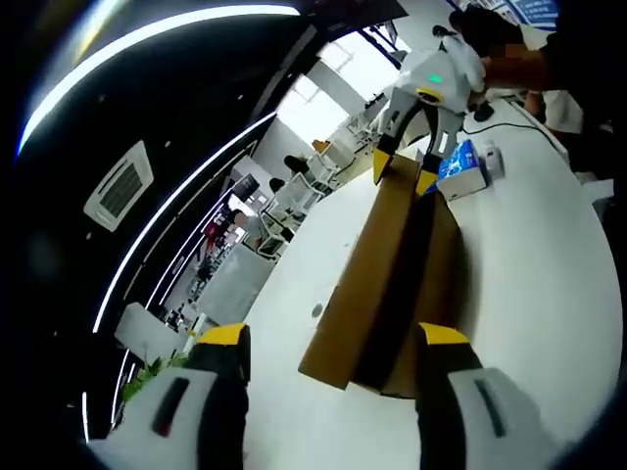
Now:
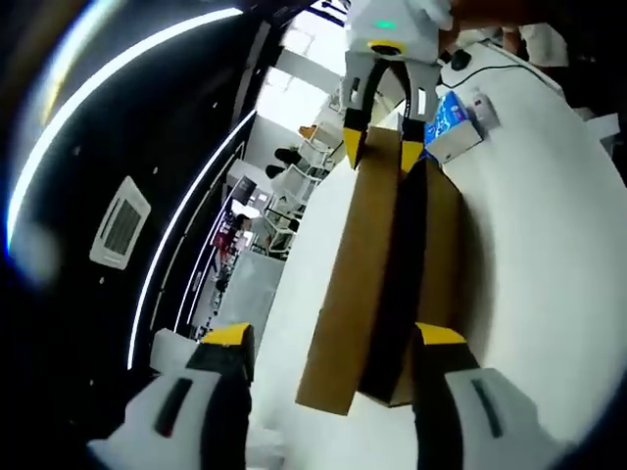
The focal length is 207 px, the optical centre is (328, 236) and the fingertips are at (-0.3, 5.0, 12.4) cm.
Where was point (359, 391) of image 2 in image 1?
[352, 380]
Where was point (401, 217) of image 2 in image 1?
[409, 232]
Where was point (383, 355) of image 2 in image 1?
[379, 350]
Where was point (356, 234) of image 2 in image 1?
[370, 238]
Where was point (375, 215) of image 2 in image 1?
[387, 227]
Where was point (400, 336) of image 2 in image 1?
[397, 333]
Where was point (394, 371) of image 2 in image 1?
[388, 363]
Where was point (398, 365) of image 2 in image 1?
[393, 358]
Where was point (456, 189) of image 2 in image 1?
[455, 223]
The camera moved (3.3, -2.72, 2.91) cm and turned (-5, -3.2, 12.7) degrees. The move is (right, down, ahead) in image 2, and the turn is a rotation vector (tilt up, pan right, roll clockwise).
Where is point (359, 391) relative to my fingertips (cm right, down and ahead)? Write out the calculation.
In image 1: (352, 380)
Lens distortion: too large to triangulate
Depth by eye ≈ 16.5 cm
Right of the camera ≈ 3.1 cm
Down from the camera ≈ 15.7 cm
From the fingertips = (right, down, depth) − fingertips = (3.1, 15.7, 16.5) − (-0.3, 5.0, 12.4) = (3.4, 10.7, 4.1) cm
Between the fingers? no
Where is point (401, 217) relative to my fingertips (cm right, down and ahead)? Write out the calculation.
In image 1: (409, 232)
Lens distortion: too large to triangulate
Depth by eye ≈ 23.4 cm
Right of the camera ≈ 8.6 cm
Down from the camera ≈ -2.2 cm
From the fingertips = (right, down, depth) − fingertips = (8.6, -2.2, 23.4) − (-0.3, 5.0, 12.4) = (8.9, -7.2, 11.0) cm
Between the fingers? no
